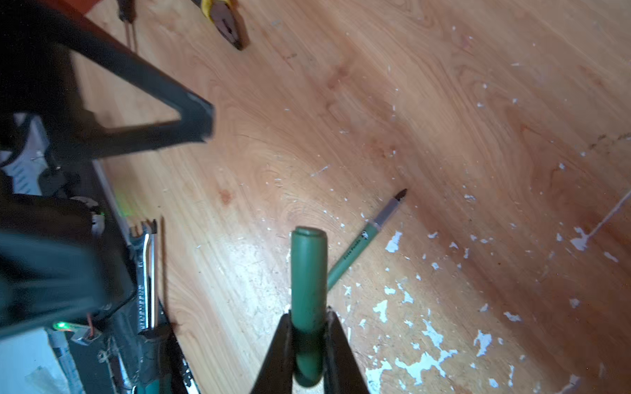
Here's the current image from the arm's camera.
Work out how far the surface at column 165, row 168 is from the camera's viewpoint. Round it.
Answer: 0.27 m.
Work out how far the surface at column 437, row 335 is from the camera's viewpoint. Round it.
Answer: 0.20 m.
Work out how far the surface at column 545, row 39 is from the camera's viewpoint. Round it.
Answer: 0.22 m.
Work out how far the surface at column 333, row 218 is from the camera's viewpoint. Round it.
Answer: 0.23 m.
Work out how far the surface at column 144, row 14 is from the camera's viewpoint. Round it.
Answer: 0.31 m.
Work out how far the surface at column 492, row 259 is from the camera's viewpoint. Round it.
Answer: 0.20 m.
